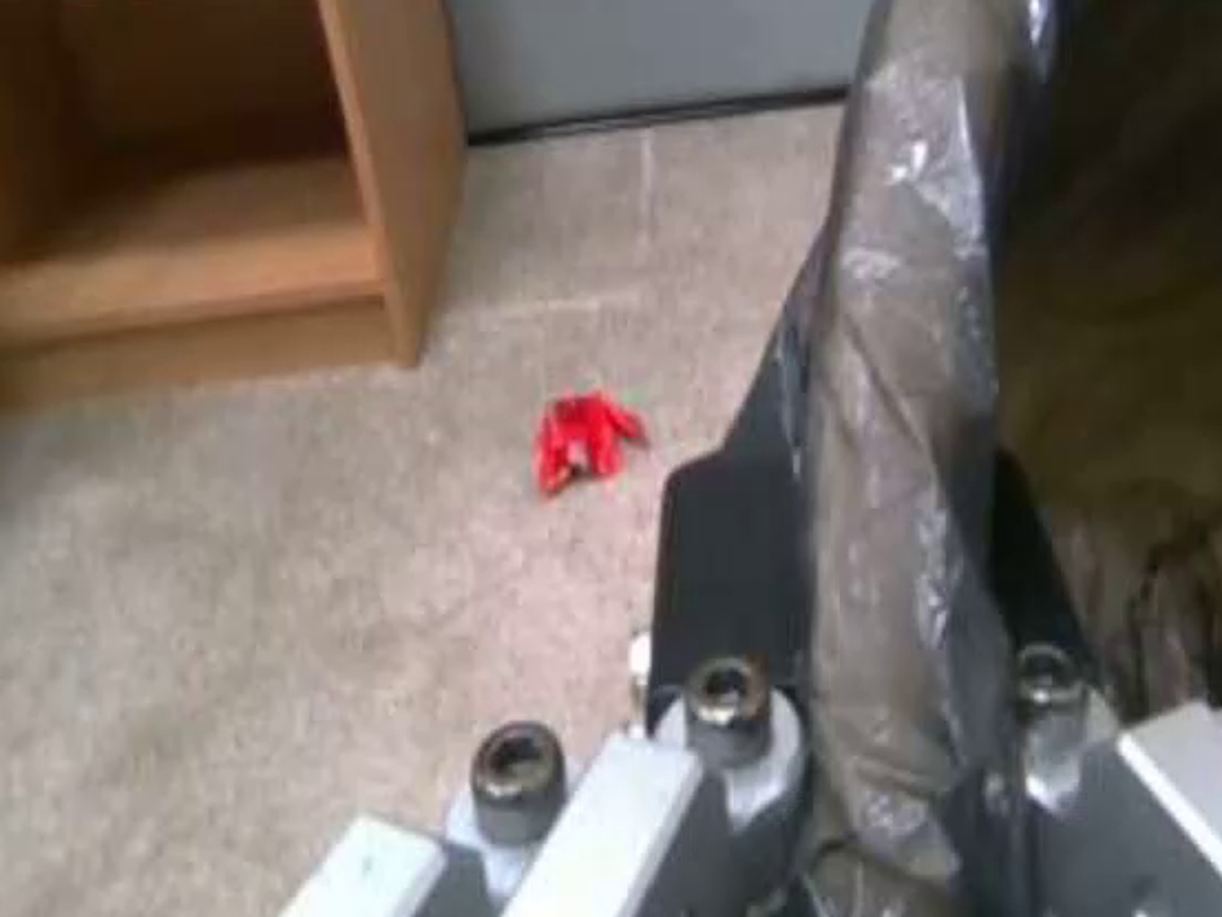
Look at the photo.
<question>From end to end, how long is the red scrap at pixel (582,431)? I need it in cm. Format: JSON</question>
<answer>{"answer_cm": 8.3}</answer>
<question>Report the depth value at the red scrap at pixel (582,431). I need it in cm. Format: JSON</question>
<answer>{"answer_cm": 84.5}</answer>
